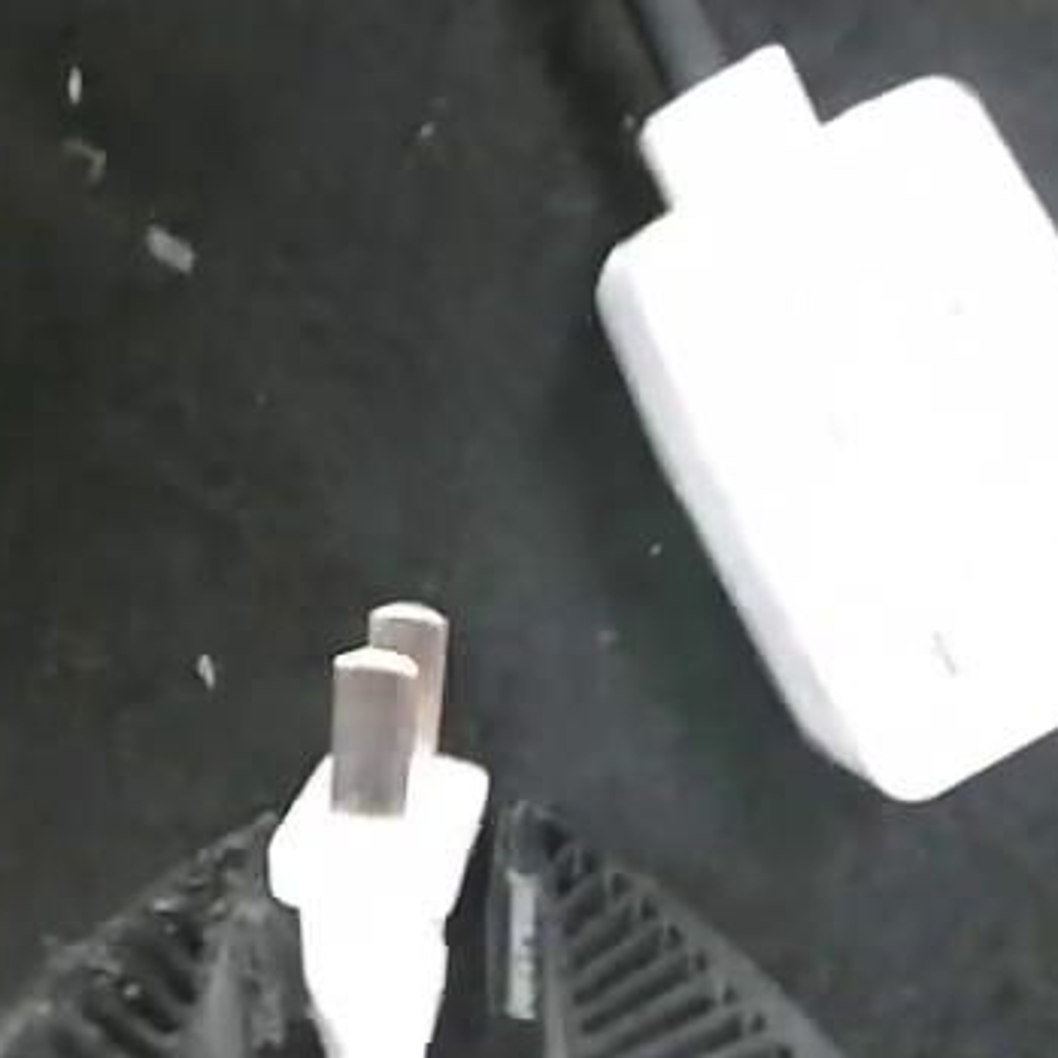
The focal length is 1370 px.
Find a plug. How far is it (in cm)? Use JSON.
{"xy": [374, 838], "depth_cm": 10.9}
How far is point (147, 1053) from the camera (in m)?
0.10
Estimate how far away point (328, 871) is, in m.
0.11
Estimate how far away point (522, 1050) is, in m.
0.13
